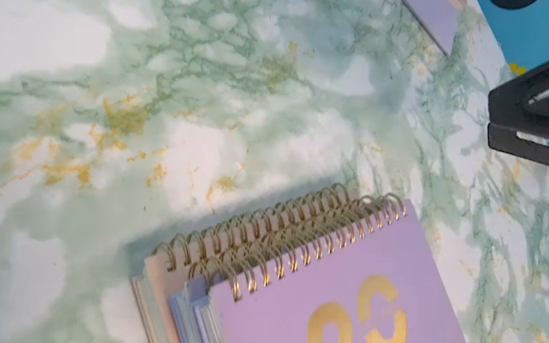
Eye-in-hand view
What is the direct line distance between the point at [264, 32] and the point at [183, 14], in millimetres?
62
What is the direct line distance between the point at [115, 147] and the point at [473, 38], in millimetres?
474
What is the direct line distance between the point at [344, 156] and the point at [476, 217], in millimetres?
167
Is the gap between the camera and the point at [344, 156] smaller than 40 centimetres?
Yep.
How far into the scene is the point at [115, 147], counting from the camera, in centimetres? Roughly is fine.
20
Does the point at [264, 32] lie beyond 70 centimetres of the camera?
Nope.
